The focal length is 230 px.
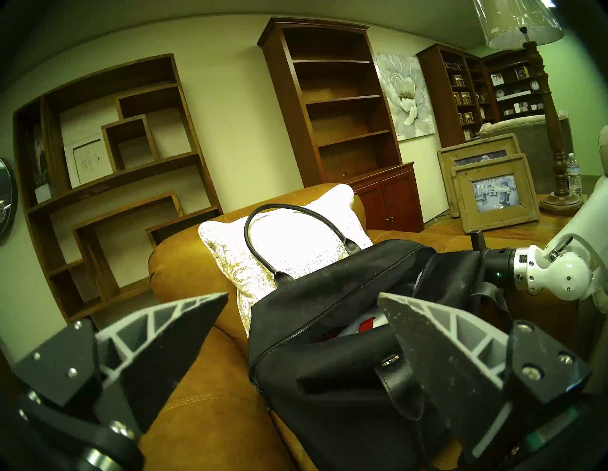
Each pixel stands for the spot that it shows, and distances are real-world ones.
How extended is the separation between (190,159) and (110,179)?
0.470m

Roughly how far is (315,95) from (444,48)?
2111 millimetres

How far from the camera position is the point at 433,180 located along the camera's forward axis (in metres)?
2.850

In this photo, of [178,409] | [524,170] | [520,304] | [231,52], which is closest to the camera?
[178,409]

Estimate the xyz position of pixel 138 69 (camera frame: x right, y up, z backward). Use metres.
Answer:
(-1.004, 1.009, -1.171)

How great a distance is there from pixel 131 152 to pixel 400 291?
1777 millimetres

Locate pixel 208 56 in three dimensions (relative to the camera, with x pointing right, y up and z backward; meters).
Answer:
(-0.707, 1.346, -1.546)

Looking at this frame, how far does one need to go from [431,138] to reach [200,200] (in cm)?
284.6

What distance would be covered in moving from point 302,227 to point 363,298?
23.7cm

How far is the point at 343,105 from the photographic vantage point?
6.231 feet

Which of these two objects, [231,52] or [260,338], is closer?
[260,338]

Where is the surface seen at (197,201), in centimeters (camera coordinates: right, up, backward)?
(-74.8, 23.4, -160.0)

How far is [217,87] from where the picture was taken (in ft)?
5.252

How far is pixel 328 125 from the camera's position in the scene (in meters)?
2.012

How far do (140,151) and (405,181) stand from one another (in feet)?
6.870

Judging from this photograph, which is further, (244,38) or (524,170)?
(244,38)

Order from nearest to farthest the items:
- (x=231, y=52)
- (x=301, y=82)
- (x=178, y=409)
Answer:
(x=178, y=409) → (x=231, y=52) → (x=301, y=82)

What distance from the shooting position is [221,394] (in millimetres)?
382

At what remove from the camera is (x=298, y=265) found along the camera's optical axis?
50.1cm

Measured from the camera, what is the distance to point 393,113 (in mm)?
2414

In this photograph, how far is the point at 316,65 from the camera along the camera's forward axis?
1681 millimetres

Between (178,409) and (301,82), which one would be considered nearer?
(178,409)

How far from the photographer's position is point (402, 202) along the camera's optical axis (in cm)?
201.1
